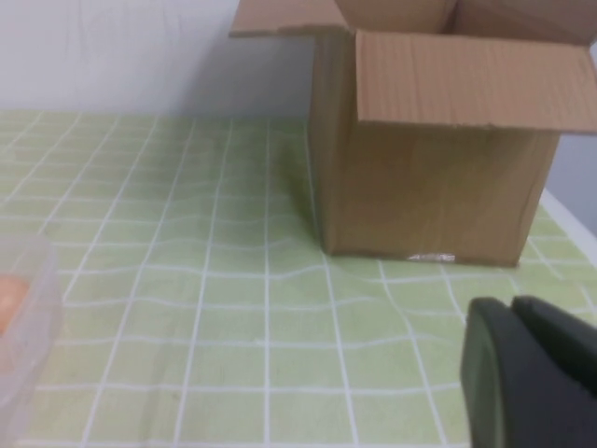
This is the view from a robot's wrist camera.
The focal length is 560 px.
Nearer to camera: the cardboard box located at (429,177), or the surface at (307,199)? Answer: The cardboard box located at (429,177), I think.
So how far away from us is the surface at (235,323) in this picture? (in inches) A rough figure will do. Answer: It's about 16 inches away.
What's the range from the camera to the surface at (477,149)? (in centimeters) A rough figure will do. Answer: Close to 43 centimeters.
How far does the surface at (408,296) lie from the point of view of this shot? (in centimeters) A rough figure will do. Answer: It's roughly 44 centimeters from the lens.
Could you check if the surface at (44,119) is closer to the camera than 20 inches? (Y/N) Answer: N
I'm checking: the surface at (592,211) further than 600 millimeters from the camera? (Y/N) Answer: Y
